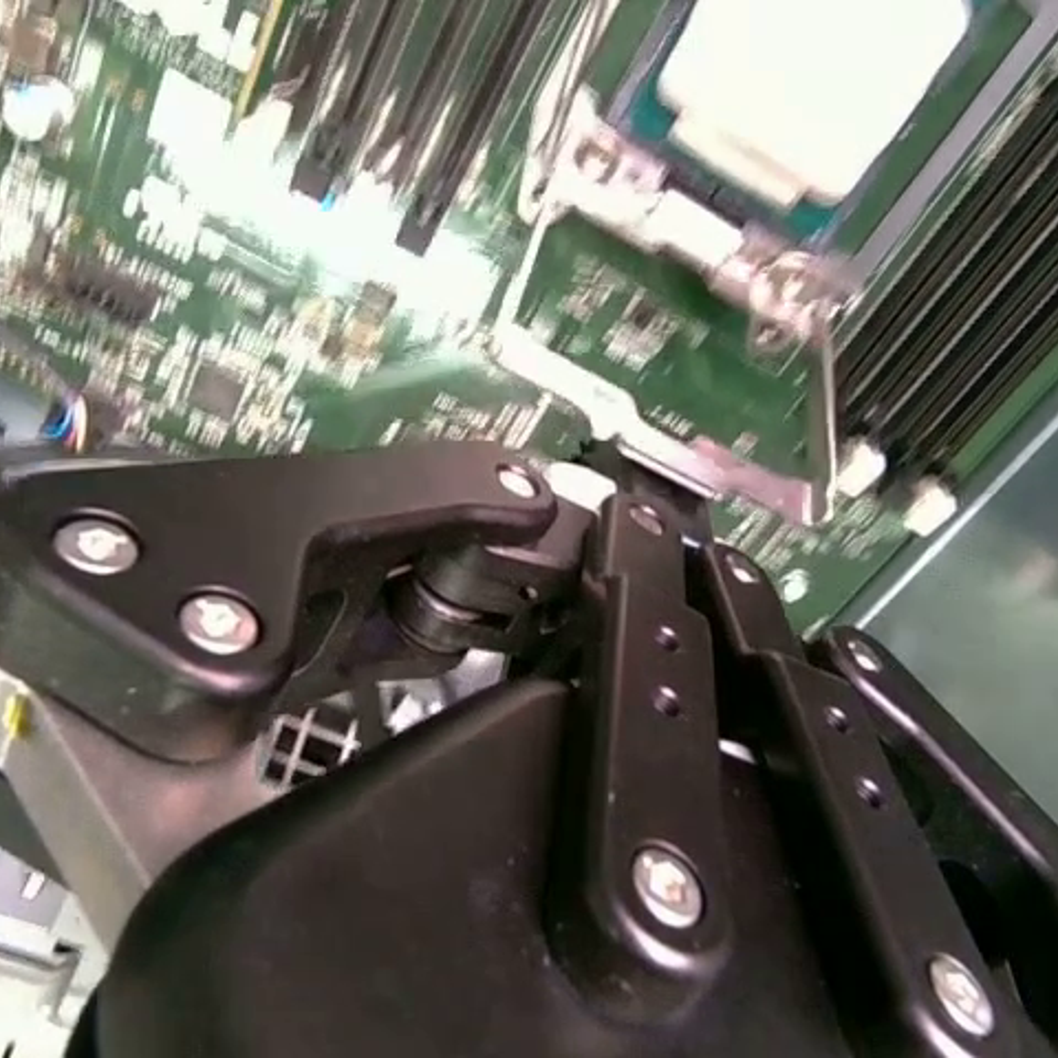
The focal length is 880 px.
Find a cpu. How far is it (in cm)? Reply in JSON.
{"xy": [816, 78], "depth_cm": 15.6}
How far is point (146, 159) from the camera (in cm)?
17.2
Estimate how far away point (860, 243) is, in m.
0.178
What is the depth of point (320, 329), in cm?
19.1
